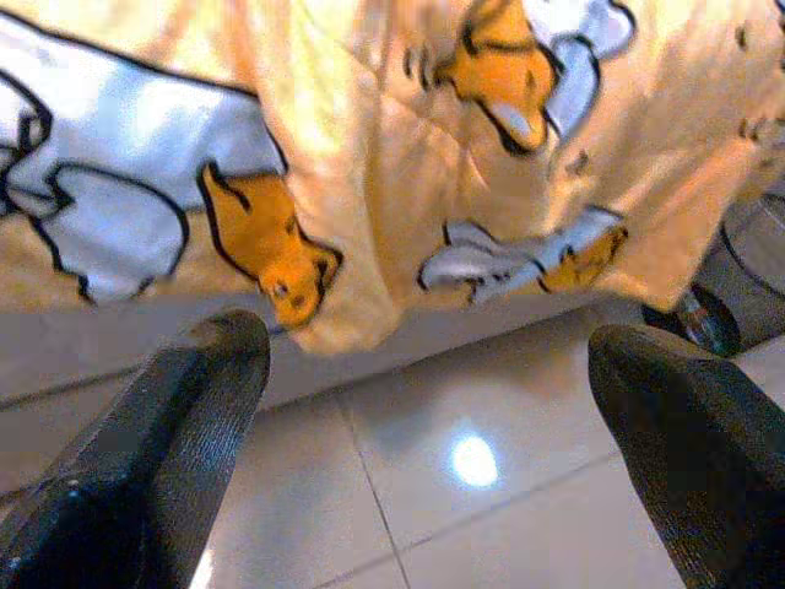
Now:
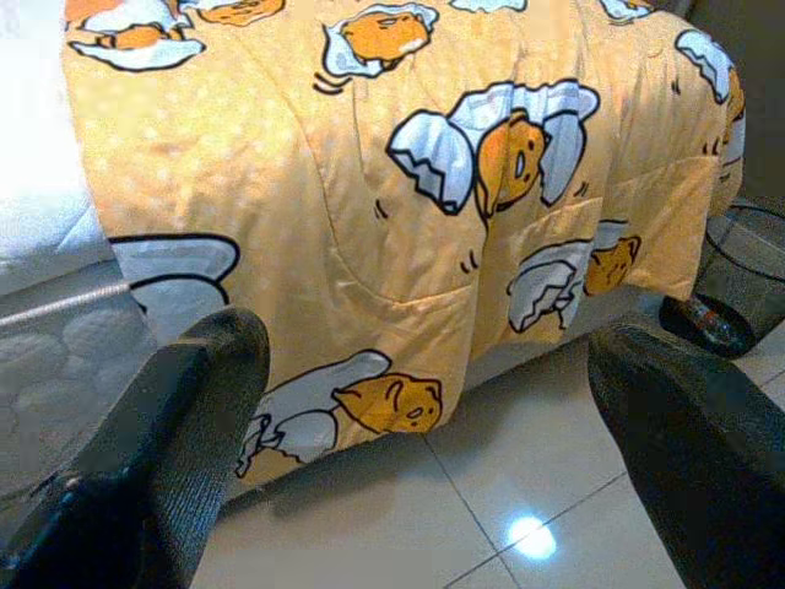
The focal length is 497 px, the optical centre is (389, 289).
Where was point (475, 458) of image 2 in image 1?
[398, 437]
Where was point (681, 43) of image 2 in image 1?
out of view
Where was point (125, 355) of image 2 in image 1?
out of view
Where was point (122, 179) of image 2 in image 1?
out of view
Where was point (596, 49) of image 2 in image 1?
out of view
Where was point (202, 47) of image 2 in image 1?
out of view
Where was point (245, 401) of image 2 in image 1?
on the gripper
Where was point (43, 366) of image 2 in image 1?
out of view
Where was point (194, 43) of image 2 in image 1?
out of view
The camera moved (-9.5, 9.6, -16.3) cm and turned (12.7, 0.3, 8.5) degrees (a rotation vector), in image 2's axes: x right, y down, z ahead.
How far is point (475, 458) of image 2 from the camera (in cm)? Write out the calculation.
Same point in image 1: (398, 437)
Lens distortion: small
Without the rotation = (398, 437) rotated by (-12.7, -0.3, -8.5) degrees = (429, 564)
Shift in y = 564 − 458 = 106 px
Pixels from centre = 564 − 289 = 275 px
Depth = (focal length × move down − pixels from centre × move ahead) ÷ shift = (497 × 9.6 − 275 × (-16.3)) ÷ 106 = (4771.2 − (-4482.5)) ÷ 106 = 9253.7 ÷ 106 = 87.3 cm
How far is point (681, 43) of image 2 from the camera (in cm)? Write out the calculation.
Same point in image 1: out of view, so can't triangulate
Estimated depth ≈ 70.9 cm
